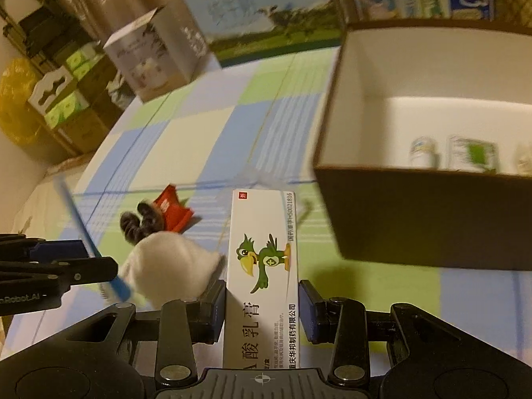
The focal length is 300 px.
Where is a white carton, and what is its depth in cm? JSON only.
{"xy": [261, 309], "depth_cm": 12.8}
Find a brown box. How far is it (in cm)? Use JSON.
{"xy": [407, 79], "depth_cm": 31.9}
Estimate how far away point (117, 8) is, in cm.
130.0
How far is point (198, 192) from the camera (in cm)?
38.3
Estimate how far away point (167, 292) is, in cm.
27.6
